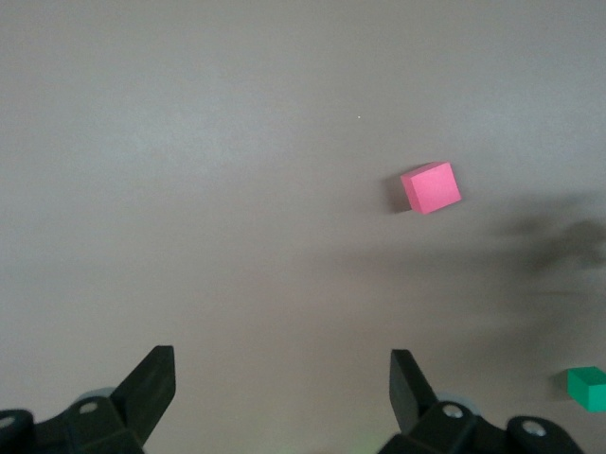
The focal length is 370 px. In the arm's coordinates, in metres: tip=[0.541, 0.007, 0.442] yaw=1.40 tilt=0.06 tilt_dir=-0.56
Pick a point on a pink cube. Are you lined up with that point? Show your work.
Pink cube: pixel (430, 184)
Going straight down, the gripper lands at: (306, 230)
Gap right in the image ≈ 0.183 m
Gap up in the image ≈ 0.073 m
Image right, in the arm's axes = (cos(yaw), sin(yaw)) = (cos(1.40), sin(1.40)) = (0.170, 0.985)
Image up, in the arm's axes = (-sin(yaw), cos(yaw)) = (-0.985, 0.170)
Move = gap right × image right + gap up × image up = 0.183 × (0.170, 0.985) + 0.073 × (-0.985, 0.170) = (-0.041, 0.193) m
New position = tip + move = (0.541, 0.007) + (-0.041, 0.193) = (0.500, 0.200) m
Distance to move = √((-0.041)² + 0.193²) = 0.197 m
Lined up (within 0.02 m)? 0.197 ≥ 0.02, so no
